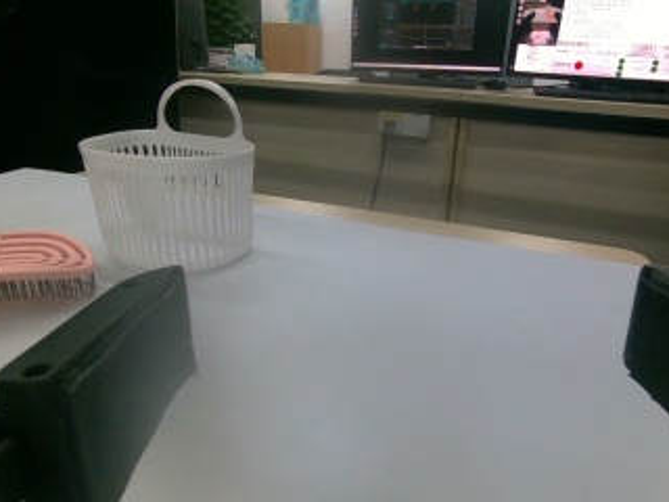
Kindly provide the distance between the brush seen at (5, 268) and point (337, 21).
192.7 cm

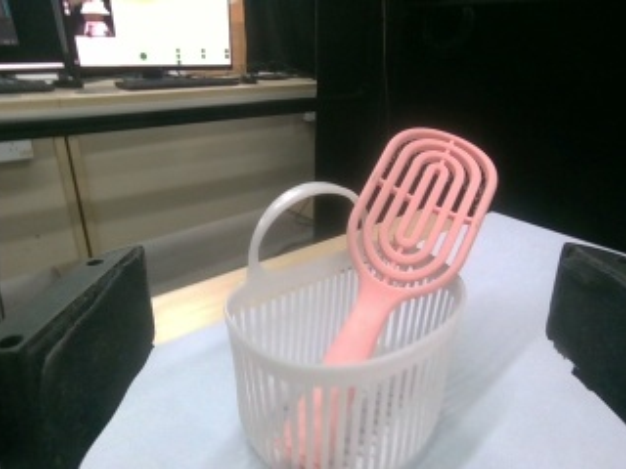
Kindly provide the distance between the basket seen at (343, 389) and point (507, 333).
22.7 cm

